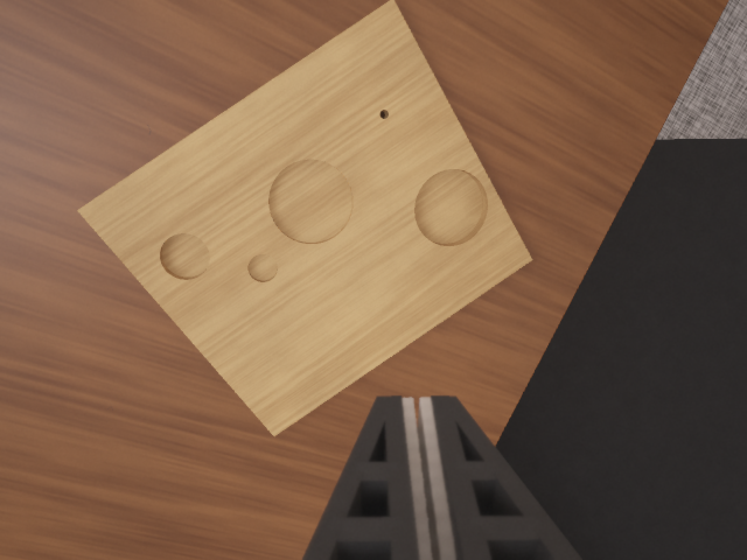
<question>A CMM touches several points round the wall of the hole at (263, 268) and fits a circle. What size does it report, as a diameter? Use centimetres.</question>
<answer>1.5 centimeters</answer>
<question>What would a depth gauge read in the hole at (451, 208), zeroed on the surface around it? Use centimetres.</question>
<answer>0.7 centimeters</answer>
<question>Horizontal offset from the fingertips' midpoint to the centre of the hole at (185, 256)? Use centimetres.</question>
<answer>6.8 centimeters</answer>
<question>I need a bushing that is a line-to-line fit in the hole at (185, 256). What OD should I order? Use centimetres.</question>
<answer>2.4 centimeters</answer>
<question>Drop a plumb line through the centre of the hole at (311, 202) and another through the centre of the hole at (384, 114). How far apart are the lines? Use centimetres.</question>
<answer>5.7 centimeters</answer>
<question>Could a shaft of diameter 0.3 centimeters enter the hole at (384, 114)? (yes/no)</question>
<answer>yes</answer>
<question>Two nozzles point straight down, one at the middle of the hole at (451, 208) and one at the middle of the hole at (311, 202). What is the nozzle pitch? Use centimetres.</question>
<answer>7.5 centimeters</answer>
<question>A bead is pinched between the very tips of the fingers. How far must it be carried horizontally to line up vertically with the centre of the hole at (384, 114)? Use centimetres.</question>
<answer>7.0 centimeters</answer>
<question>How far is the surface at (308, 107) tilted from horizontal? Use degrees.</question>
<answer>0°</answer>
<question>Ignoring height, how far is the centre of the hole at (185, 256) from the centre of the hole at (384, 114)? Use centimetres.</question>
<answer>12.2 centimeters</answer>
